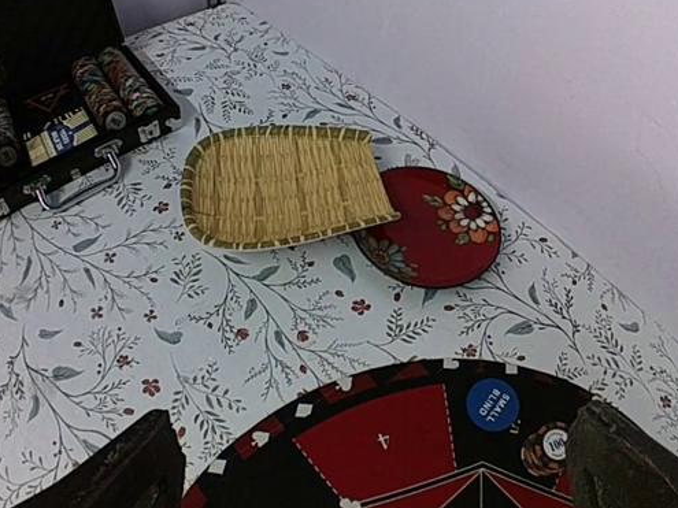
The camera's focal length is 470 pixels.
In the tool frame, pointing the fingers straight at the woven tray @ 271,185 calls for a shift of 103 millimetres to the left and 109 millimetres down.
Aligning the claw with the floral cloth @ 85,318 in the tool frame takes 261 millimetres to the left and 167 millimetres down.
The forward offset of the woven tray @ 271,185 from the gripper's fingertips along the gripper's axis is 391 millimetres.
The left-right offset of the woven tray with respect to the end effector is 103 millimetres to the left.
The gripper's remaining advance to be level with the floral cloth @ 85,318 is 224 millimetres.
